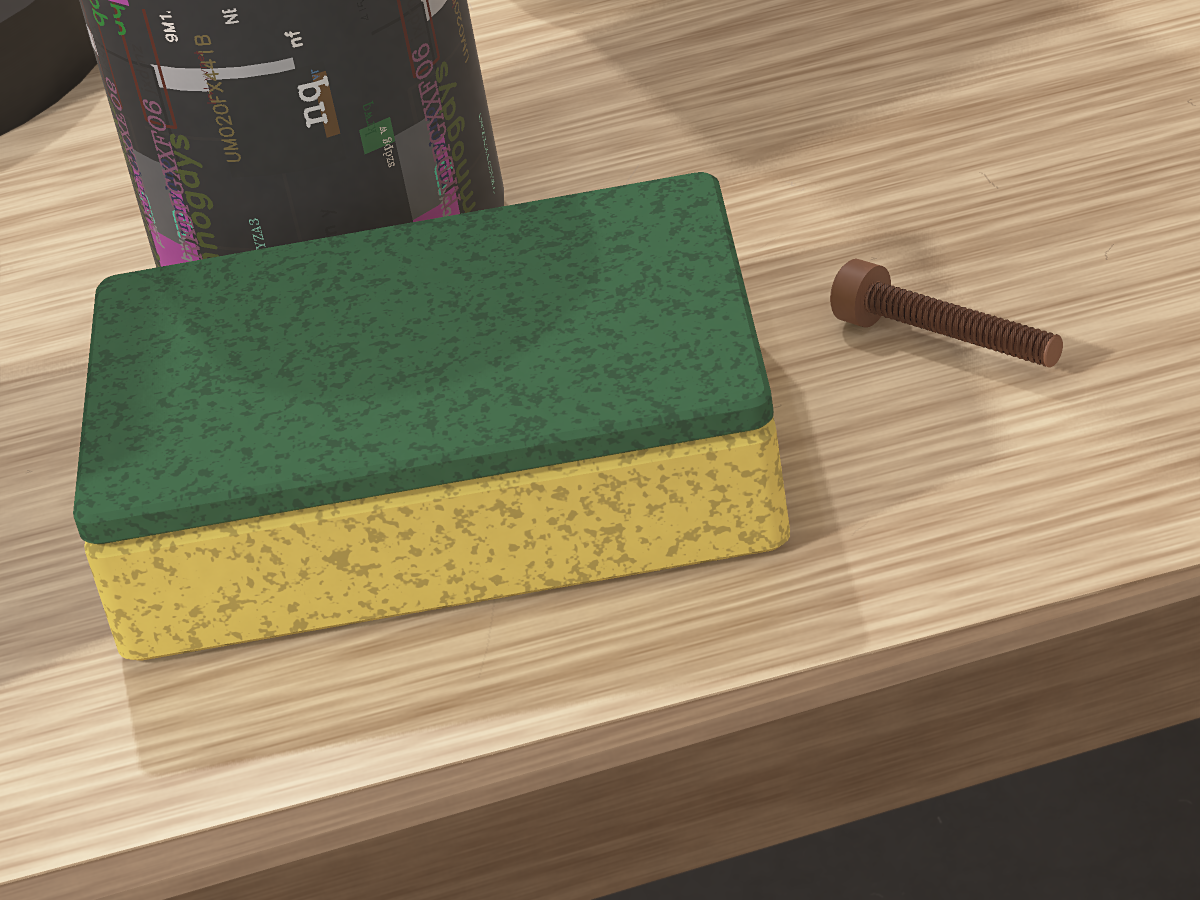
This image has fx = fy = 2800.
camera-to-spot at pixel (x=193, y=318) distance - 18.8 inches
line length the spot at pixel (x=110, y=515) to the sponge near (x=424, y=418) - 2.0 inches
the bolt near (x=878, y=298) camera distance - 19.5 inches
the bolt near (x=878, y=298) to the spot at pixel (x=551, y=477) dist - 3.4 inches
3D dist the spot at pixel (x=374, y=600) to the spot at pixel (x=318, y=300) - 2.3 inches
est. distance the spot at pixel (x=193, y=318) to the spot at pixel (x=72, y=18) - 6.5 inches
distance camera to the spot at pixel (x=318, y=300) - 18.8 inches
